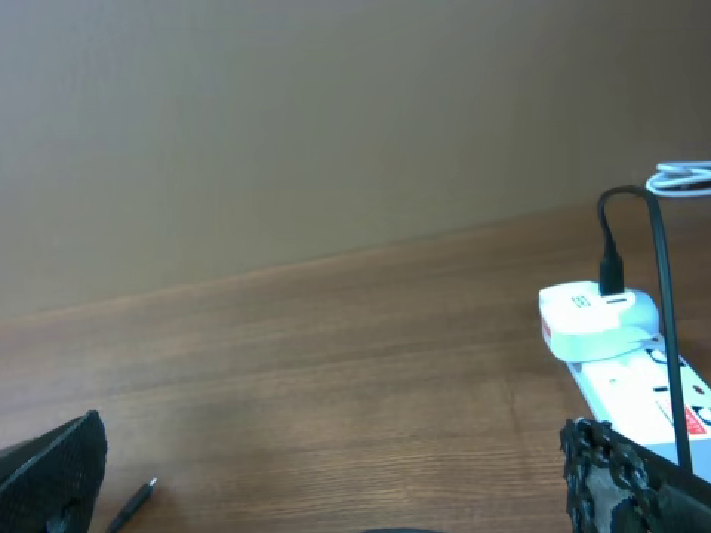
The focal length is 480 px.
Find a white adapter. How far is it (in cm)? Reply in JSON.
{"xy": [597, 326], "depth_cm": 31.2}
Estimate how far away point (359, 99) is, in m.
0.555
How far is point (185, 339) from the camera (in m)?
0.532
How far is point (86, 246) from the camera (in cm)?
65.7
